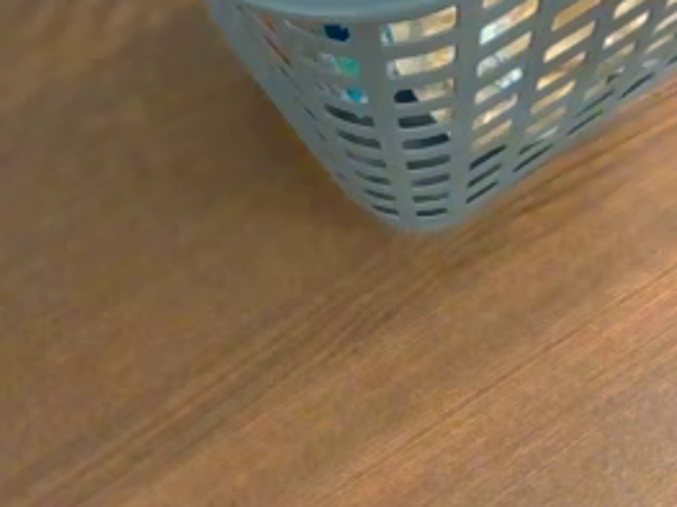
Q: Depth comparison between the surface at (32, 114) and the surface at (361, 351): which is farther?
A: That's the surface at (32, 114).
Q: The surface at (521, 438) is how far from the camera?
A: Maybe 17.2 inches.
Q: Does the surface at (34, 341) fall at a range of less than 30 inches from the camera?
A: yes
Q: distance from camera to the surface at (196, 27)?
A: It's roughly 22.5 inches from the lens.
Q: how far apart the surface at (521, 438) and the surface at (361, 351)
A: I'd say 3.8 inches.
Q: Does the surface at (11, 227) or the surface at (583, 449) sit farther from the camera?
A: The surface at (11, 227).
